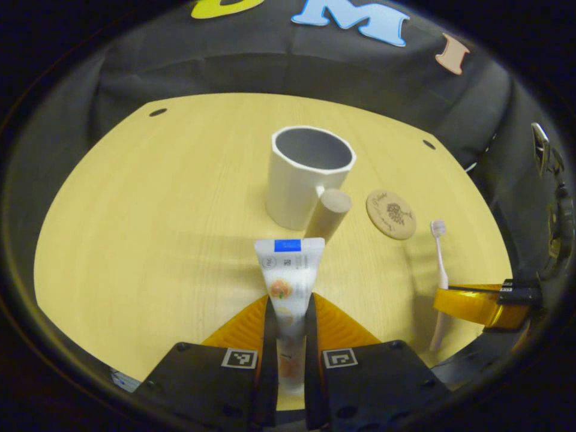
Depth to the toothpaste tube at (288, 270), please.
~11.5 cm
I'd like the distance from the camera to the spot at (358, 134).
~44.2 cm
Give me the depth of the cork coaster at (391, 214).
~27.6 cm
By how much does the camera's distance to the white cup at (306, 174) exceed its distance to the spot at (211, 344)?
~8.9 cm
